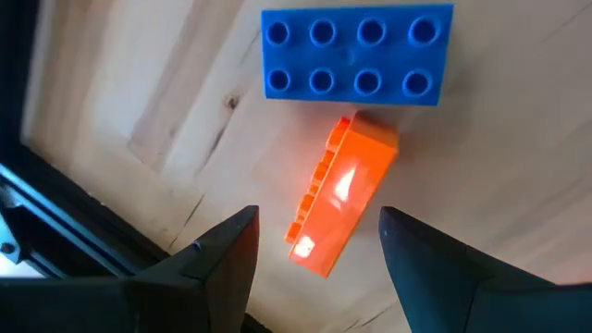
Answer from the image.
<question>If you pan a magnifier downward starting at the photo's top edge, which of the orange-red block @ (341, 200) or the blue block @ (357, 54) does it pass over first?</question>
<answer>The blue block</answer>
<question>If the picture were mirrored top-to-bottom, would the orange-red block @ (341, 200) then sit nearer the top edge than the blue block @ (357, 54)?</question>
<answer>Yes</answer>
